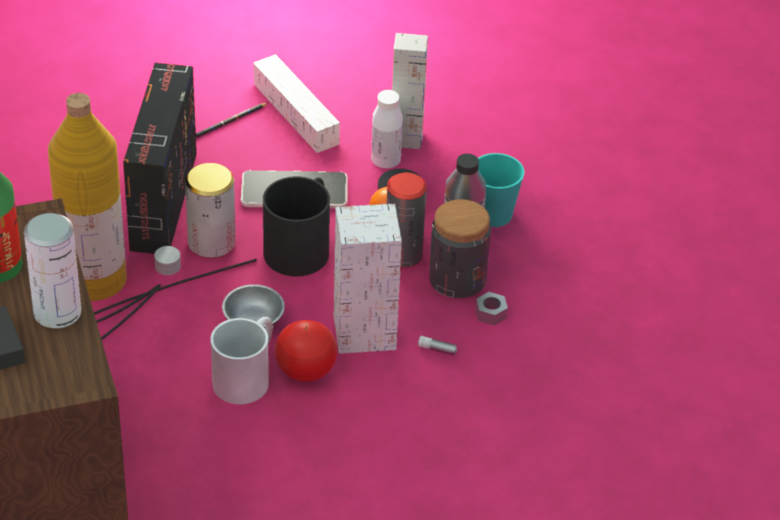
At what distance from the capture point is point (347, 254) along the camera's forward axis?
2672 millimetres

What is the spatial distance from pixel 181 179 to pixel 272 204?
148 millimetres

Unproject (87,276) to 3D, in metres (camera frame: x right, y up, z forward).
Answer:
(-0.401, -0.022, 2.820)

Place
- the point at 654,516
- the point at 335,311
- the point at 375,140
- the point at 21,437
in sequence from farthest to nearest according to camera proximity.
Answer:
the point at 375,140
the point at 335,311
the point at 654,516
the point at 21,437

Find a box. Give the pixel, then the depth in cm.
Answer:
(160, 158), 281.8 cm

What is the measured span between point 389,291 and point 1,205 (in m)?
0.58

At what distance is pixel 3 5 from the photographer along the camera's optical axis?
130.61 inches

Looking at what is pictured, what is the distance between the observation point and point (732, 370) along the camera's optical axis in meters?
2.80

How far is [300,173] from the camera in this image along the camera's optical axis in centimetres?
304.0

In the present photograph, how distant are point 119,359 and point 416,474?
1.407 ft

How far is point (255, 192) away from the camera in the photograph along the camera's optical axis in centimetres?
300.7

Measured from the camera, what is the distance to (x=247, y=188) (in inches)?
118.65

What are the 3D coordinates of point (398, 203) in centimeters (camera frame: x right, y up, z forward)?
(1.1, 7.5, 283.3)

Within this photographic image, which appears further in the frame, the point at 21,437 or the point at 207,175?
the point at 207,175

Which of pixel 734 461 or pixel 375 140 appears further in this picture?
pixel 375 140

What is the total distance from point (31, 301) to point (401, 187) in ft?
2.02

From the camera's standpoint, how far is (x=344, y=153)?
308.6 cm

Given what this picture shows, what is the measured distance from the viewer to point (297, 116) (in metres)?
3.10
